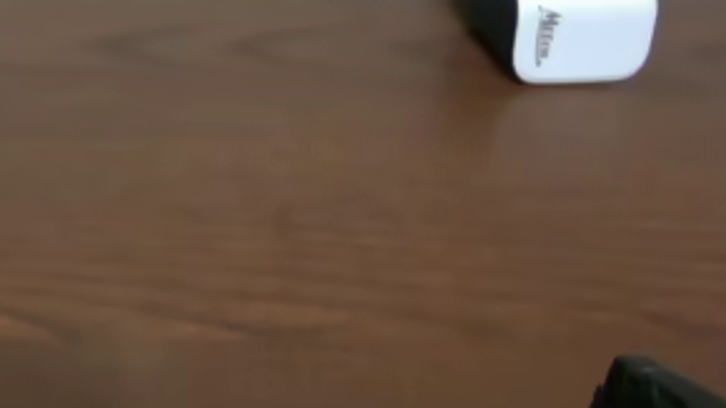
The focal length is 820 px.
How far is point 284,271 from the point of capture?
361 millimetres

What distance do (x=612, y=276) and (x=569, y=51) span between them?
177 millimetres

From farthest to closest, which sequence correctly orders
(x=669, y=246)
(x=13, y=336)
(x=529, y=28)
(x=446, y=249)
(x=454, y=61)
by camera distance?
(x=454, y=61) → (x=529, y=28) → (x=669, y=246) → (x=446, y=249) → (x=13, y=336)

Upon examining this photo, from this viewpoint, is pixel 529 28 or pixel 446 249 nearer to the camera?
pixel 446 249

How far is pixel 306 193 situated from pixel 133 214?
0.086 m

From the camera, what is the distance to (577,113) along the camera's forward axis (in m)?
0.505

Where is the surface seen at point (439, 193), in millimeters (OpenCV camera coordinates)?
(36, -6, 423)

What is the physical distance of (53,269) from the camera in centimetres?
33.9

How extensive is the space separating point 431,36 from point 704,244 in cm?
22.5

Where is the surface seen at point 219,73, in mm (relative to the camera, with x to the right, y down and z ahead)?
(-88, -80, 490)

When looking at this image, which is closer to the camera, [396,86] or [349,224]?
[349,224]

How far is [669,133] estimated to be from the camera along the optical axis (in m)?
0.499

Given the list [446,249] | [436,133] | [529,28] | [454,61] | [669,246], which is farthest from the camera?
[454,61]

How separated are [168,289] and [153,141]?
0.113 meters

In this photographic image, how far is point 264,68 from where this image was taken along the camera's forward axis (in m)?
0.503

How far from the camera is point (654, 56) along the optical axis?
1.906 ft

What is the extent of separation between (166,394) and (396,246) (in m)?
0.132

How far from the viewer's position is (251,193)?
1.316ft

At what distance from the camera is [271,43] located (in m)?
0.532

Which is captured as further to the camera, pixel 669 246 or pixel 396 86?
pixel 396 86

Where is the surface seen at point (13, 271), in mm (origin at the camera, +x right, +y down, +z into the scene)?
(-150, 30, 334)

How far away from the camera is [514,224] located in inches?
16.23

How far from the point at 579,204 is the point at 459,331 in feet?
0.392
